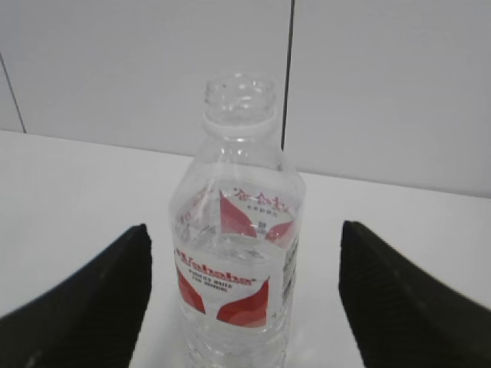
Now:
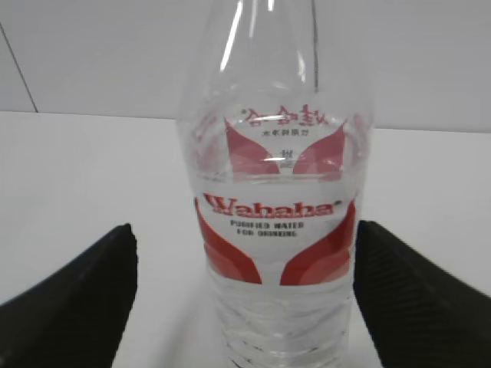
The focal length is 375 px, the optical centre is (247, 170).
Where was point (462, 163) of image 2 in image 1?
[394, 213]
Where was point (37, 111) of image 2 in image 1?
[25, 131]
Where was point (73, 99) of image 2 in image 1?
[62, 124]
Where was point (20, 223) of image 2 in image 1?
[14, 242]
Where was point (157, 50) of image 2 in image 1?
[147, 92]
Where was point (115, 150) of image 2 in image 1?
[101, 178]
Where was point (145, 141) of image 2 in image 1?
[129, 171]
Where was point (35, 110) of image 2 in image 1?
[23, 130]
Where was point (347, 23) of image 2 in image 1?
[311, 91]
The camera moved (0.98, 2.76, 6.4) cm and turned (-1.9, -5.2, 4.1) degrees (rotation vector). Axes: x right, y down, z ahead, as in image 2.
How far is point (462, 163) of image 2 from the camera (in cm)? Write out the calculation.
Same point in image 1: (394, 213)
Lens distortion: small
Without the rotation = (394, 213) rotated by (1.9, 5.2, -4.1) degrees = (437, 190)
Parallax in y = 190 - 163 = 27 px
Pixels from centre = 190 - 170 = 20 px
Depth = (focal length * move down - pixels from centre * move ahead) / parallax = (375 * 2.76 - 20 * 6.4) / 27 = (1035 - 128) / 27 = 907 / 27 = 33.6 cm
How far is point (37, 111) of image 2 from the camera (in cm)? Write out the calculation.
Same point in image 1: (25, 131)
Lens distortion: small
Without the rotation = (25, 131) rotated by (1.9, 5.2, -4.1) degrees = (66, 135)
Parallax in x = 66 - 37 = 29 px
Pixels from centre = 66 - 247 = -181 px
Depth = (focal length * move right - pixels from centre * move ahead) / parallax = (375 * 0.98 - (-181) * 6.4) / 29 = (367.5 - (-1158.4)) / 29 = 1525.9 / 29 = 52.6 cm
